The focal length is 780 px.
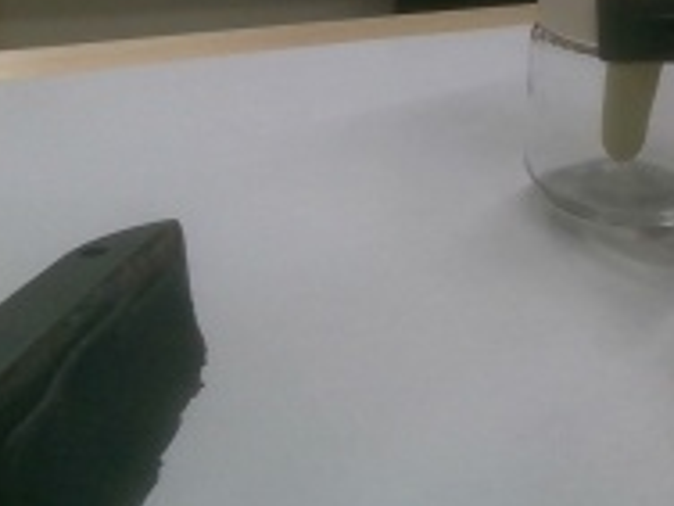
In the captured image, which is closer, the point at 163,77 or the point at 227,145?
the point at 227,145

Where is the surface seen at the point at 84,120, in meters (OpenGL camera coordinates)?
(-0.111, 0.060, -0.369)

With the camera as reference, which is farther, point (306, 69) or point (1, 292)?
point (306, 69)

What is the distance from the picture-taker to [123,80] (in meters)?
0.411

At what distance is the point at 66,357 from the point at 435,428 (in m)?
0.154

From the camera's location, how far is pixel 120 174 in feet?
1.075

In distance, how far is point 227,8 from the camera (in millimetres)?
1719

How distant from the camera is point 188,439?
20.9 centimetres

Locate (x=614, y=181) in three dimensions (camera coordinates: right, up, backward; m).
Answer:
(0.104, 0.027, -0.278)

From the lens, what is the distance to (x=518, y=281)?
0.905 feet

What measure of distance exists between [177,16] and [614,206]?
59.92 inches

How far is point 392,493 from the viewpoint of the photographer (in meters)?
0.195

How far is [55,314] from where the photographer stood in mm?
75

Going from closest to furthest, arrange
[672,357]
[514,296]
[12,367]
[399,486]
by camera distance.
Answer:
[12,367] → [399,486] → [672,357] → [514,296]

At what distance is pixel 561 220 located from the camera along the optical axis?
0.317 metres

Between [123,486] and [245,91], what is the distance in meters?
0.348

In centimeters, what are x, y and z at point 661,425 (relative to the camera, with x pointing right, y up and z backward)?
(9.4, -5.0, -21.7)

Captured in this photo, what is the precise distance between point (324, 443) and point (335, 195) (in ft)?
0.445

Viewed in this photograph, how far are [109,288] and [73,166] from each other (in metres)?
0.265

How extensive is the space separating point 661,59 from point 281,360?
150 mm

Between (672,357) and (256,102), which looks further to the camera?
(256,102)

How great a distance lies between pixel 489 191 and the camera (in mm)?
334

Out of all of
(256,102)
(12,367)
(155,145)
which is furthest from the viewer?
(256,102)
